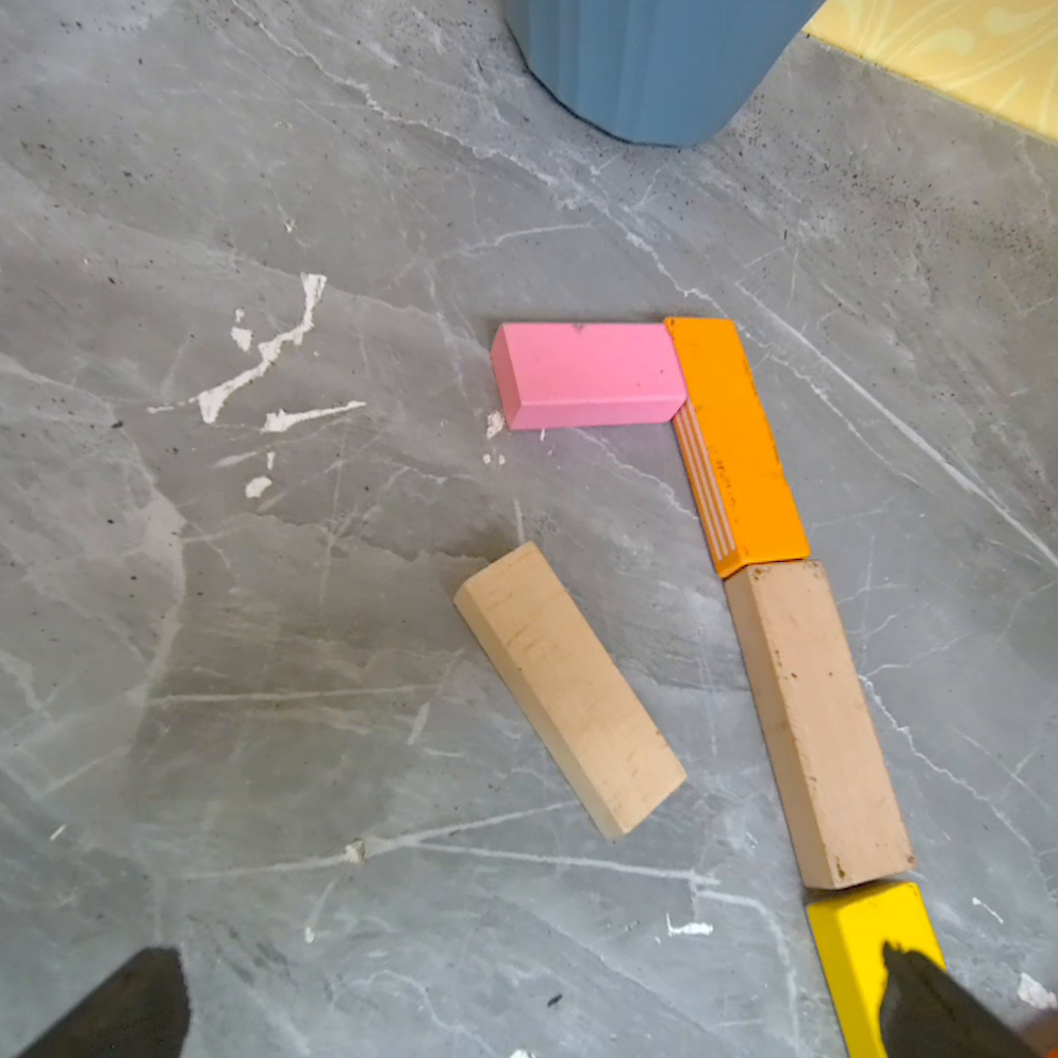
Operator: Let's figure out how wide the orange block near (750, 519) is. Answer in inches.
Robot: Best guess: 1.2 inches.
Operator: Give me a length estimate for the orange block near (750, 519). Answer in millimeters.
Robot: I make the orange block near (750, 519) about 85 millimeters.
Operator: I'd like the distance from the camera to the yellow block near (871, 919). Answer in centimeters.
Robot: That's 19.4 centimeters.
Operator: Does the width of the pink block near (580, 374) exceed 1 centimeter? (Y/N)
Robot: Y
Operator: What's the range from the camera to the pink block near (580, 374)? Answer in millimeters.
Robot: That's 226 millimeters.
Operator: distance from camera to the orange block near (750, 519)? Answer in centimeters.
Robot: I'd estimate 22.8 centimeters.
